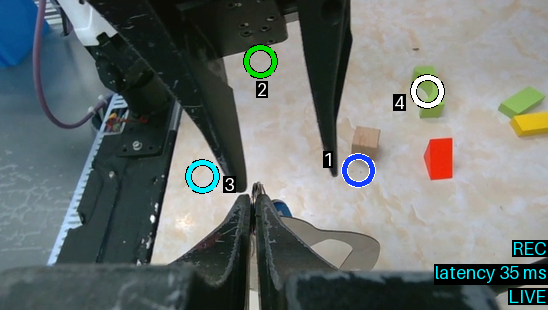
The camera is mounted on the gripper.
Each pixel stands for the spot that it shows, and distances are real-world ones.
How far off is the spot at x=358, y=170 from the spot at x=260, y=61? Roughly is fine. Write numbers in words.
Twenty-seven centimetres

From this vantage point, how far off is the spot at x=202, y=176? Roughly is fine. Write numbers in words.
Forty-five centimetres

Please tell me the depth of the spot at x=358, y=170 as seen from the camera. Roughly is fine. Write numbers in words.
Forty-three centimetres

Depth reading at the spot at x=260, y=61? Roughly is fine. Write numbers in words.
Fifty-eight centimetres

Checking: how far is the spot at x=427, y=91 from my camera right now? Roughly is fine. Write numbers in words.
Forty-eight centimetres

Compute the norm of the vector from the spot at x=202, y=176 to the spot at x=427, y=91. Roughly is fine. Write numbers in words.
Thirty-three centimetres

